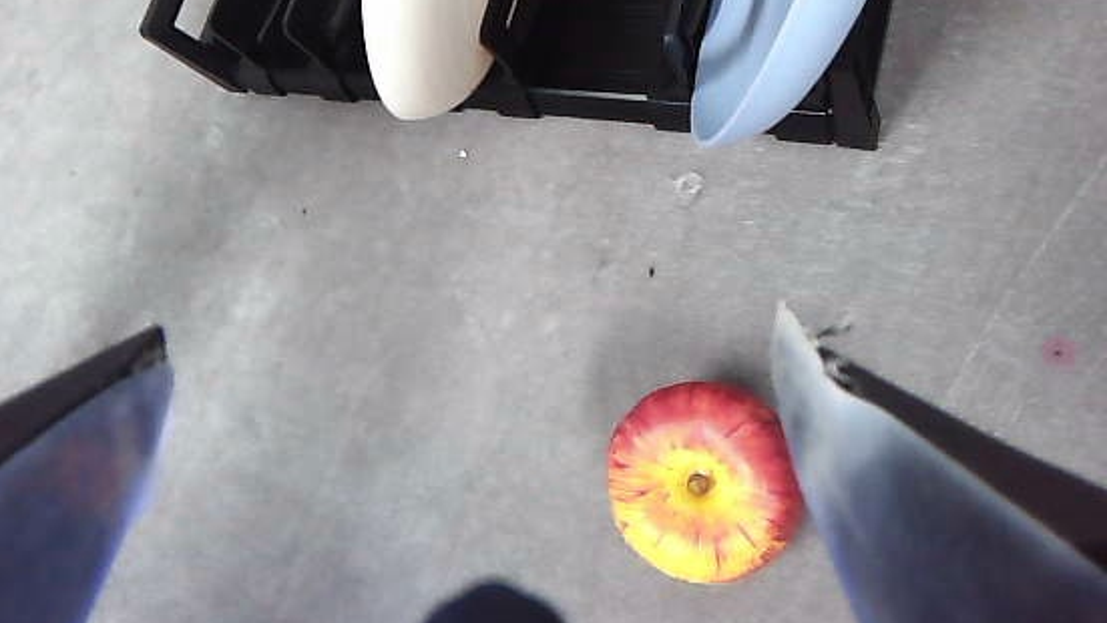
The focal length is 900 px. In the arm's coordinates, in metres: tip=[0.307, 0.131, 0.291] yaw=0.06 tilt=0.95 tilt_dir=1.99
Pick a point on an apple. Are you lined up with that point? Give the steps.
Apple: pixel (700, 485)
Going straight down, the gripper lands at: (755, 535)
Offset right in the image ~ -0.016 m
Offset up in the image ~ 0.016 m
Image right, in the arm's axes = (cos(yaw), sin(yaw)) = (cos(0.06), sin(0.06)) = (0.998, 0.060)
Image up, in the arm's axes = (-sin(yaw), cos(yaw)) = (-0.060, 0.998)
Move = offset right * image right + offset up * image up = -0.016 * (0.998, 0.060) + 0.016 * (-0.060, 0.998) = (-0.017, 0.015) m
Goal = tip + move = (0.307, 0.131) + (-0.017, 0.015) = (0.290, 0.146) m
Length of the move = sqrt((-0.017)**2 + 0.015**2) = 0.023 m
Lined up (within 0.02 m)? 0.023 >= 0.02, so no
